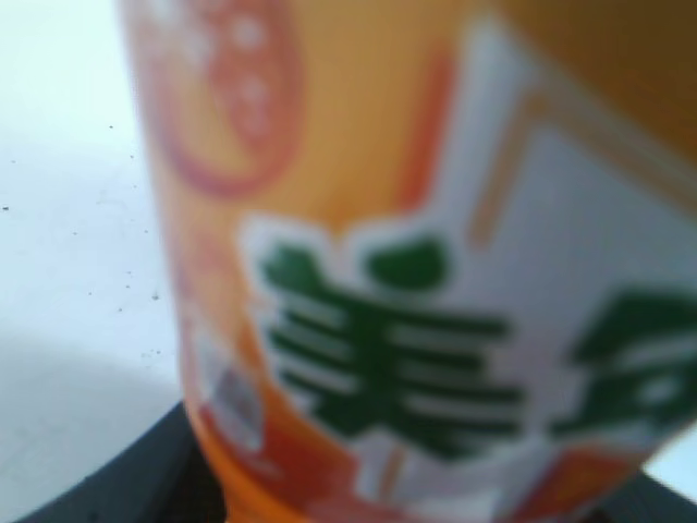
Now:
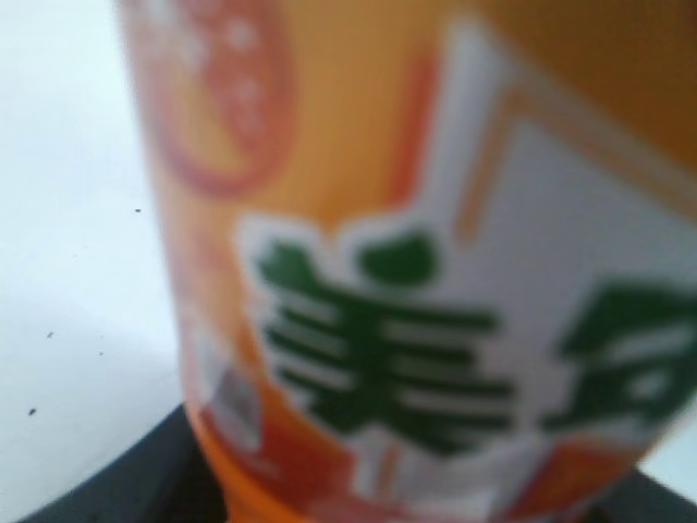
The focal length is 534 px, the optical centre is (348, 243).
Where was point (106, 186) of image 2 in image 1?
out of view
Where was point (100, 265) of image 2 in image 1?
out of view
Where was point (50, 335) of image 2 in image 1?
out of view
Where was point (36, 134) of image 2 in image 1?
out of view
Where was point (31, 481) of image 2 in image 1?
out of view
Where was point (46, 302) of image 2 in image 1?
out of view
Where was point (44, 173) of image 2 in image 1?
out of view
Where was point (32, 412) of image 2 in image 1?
out of view
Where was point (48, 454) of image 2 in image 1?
out of view
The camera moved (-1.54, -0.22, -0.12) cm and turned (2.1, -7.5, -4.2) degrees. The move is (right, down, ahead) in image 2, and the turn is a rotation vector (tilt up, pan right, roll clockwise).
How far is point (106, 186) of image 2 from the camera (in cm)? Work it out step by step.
Match in image 1: out of view, so can't triangulate
Depth by eye: about 25.2 cm
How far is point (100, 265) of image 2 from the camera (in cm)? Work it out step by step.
Match in image 1: out of view, so can't triangulate
Depth by eye: about 21.9 cm
